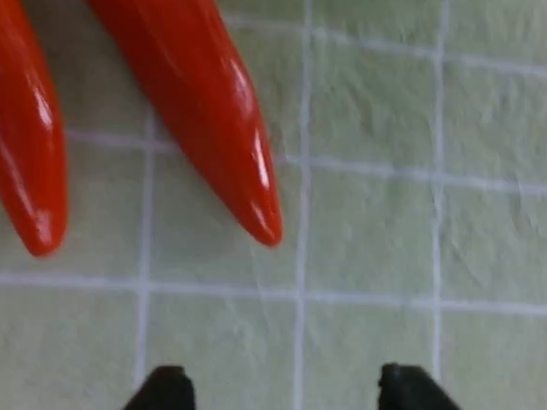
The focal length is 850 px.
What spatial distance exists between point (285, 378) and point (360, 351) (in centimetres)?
2.6

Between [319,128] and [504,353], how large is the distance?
97mm

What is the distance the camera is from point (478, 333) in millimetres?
278

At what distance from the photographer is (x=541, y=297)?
11.34 inches

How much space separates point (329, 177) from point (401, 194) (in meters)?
0.026

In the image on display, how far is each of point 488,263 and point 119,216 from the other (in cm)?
12.3

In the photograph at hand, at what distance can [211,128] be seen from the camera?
231mm

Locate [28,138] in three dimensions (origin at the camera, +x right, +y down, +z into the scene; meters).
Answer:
(-0.061, -0.017, 0.213)

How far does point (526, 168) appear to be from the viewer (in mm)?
291

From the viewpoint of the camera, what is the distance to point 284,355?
0.831 feet

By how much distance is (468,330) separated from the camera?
276mm

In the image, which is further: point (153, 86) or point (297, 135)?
point (297, 135)

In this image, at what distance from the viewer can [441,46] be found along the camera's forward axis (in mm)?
283

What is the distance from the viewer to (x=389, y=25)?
0.906ft

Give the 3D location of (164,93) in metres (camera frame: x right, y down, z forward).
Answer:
(-0.030, -0.030, 0.233)

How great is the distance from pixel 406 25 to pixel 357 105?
3.3 cm

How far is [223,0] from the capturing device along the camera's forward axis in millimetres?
256

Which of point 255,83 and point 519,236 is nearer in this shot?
point 255,83

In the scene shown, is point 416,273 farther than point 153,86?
Yes

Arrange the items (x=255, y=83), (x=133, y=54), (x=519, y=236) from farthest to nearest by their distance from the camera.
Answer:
(x=519, y=236) > (x=255, y=83) > (x=133, y=54)

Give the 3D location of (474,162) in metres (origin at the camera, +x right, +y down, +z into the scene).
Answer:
(0.067, -0.014, 0.283)

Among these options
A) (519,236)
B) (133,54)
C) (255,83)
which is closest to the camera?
(133,54)

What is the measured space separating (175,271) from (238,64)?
61 millimetres
